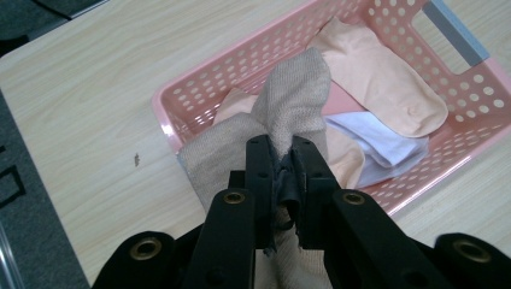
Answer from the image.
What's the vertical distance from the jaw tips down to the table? 20.2 cm.
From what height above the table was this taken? 31.5 cm.
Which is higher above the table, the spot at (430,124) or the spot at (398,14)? The spot at (398,14).
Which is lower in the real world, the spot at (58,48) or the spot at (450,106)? The spot at (58,48).
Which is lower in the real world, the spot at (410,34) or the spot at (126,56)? The spot at (126,56).
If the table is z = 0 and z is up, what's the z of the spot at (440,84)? 3.2 cm.
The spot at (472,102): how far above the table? 4.9 cm.
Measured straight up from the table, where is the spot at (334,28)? 2.4 cm.
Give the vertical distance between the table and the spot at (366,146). 3.5 cm.
